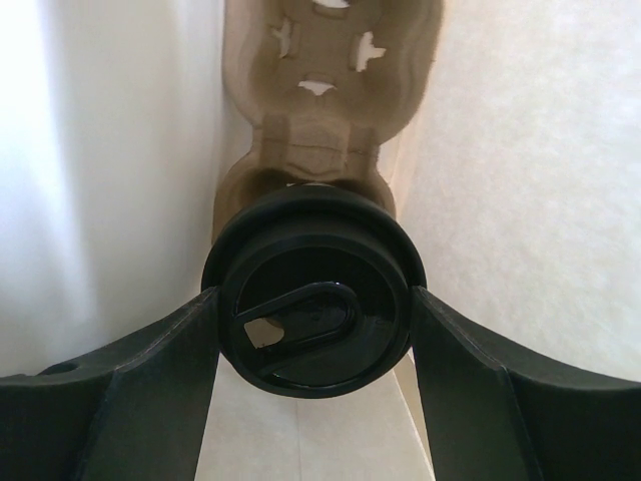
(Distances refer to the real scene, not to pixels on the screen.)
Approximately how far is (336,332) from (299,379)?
25mm

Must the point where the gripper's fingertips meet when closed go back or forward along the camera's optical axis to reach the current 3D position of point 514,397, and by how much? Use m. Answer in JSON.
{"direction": "back", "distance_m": 0.082}

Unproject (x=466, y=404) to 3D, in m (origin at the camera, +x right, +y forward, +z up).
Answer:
(0.033, 0.089, -0.036)

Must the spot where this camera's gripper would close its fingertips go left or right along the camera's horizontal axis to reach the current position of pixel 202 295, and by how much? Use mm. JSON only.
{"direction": "left", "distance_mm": 38}

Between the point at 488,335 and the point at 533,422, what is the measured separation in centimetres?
3.7

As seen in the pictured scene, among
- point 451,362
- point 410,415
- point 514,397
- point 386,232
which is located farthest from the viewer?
point 410,415

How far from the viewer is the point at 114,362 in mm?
78

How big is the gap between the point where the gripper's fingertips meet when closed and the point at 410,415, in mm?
103

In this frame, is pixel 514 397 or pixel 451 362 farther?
pixel 451 362

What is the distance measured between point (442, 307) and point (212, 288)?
0.078 meters

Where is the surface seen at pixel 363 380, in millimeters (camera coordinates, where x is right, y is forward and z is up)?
(16, 153, -53)

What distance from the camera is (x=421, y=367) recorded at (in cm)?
13.0

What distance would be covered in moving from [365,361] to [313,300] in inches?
1.26

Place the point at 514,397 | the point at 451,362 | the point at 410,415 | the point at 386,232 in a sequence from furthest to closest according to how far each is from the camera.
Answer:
the point at 410,415, the point at 386,232, the point at 451,362, the point at 514,397

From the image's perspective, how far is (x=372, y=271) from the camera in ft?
0.449

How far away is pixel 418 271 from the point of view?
5.74 inches

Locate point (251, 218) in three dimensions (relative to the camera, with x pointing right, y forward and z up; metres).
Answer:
(-0.024, 0.139, 0.009)

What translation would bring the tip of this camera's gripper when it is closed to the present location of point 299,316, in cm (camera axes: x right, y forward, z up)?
(-0.6, -0.3, -0.7)

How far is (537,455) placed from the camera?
0.063m

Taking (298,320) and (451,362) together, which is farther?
(298,320)

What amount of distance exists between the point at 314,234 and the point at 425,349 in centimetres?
5.0

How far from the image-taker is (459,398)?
9.4 cm

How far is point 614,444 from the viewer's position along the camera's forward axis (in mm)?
49

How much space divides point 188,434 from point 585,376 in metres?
0.094

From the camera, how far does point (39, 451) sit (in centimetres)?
5.5

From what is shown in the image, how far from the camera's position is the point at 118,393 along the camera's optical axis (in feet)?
0.227
